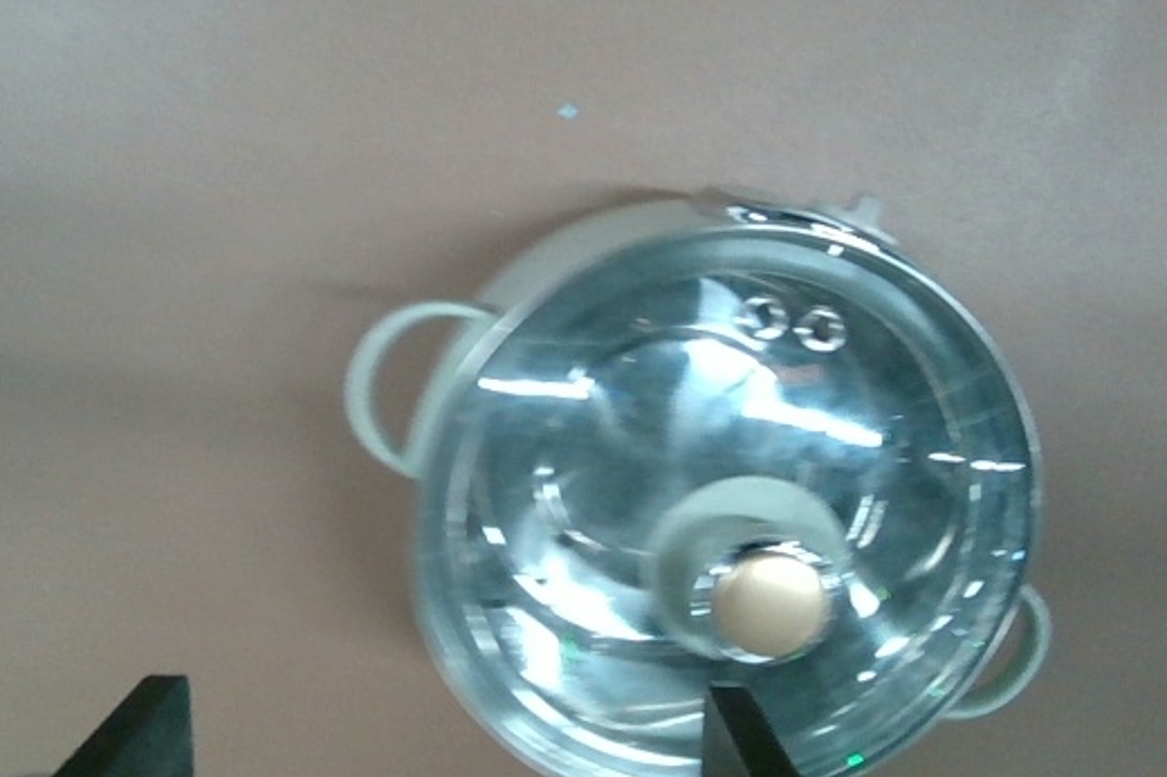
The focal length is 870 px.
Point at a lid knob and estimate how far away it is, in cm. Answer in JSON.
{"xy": [770, 602], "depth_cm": 27.8}
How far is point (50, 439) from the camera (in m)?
0.456
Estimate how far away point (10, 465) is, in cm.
45.9
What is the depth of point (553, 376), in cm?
35.0
